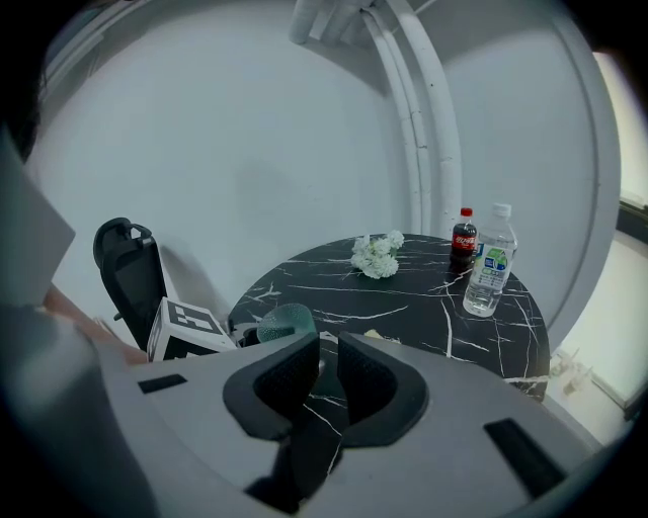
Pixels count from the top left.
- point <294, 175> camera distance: 72.4 cm
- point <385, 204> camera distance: 94.5 cm
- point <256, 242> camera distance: 77.8 cm
